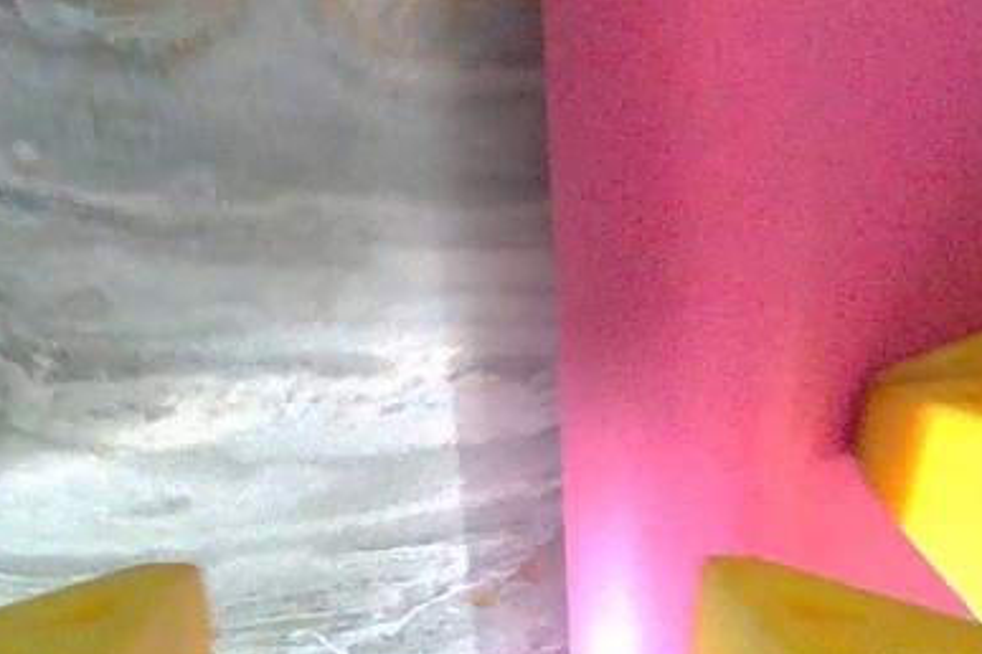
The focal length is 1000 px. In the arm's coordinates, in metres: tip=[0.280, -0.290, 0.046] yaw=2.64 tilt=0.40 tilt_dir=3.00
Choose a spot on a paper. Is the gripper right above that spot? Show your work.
Paper: pixel (775, 140)
Where the gripper would land: (349, 454)
Error right in the image ~ 0.055 m
Error up in the image ~ 0.035 m
Image right, in the arm's axes = (cos(yaw), sin(yaw)) = (cos(2.64), sin(2.64)) = (-0.877, 0.481)
Image up, in the arm's axes = (-sin(yaw), cos(yaw)) = (-0.481, -0.877)
Move = error right * image right + error up * image up = 0.055 * (-0.877, 0.481) + 0.035 * (-0.481, -0.877) = (-0.065, -0.004) m
Goal = tip + move = (0.280, -0.290) + (-0.065, -0.004) = (0.215, -0.294) m
Distance to move = sqrt((-0.065)**2 + (-0.004)**2) = 0.065 m
Lined up (within 0.02 m)? 0.065 >= 0.02, so no
